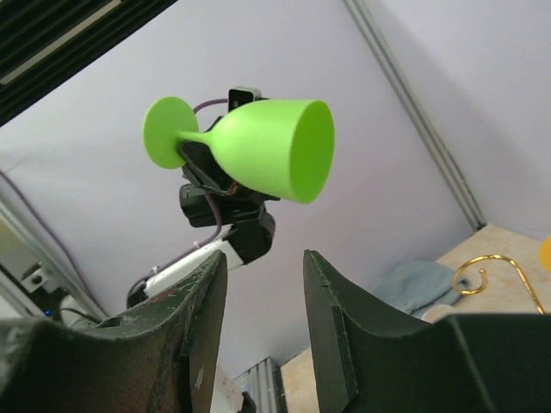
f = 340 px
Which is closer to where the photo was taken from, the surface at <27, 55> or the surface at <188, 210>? Between the surface at <188, 210> and the surface at <27, 55>, the nearer to the camera turns out to be the surface at <188, 210>.
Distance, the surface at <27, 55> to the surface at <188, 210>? The real-world distance between the surface at <27, 55> and the surface at <188, 210> is approximately 295.0 cm.
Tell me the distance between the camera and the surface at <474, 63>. Along the camera's viewing axis, the surface at <474, 63> is 63.4 cm out.
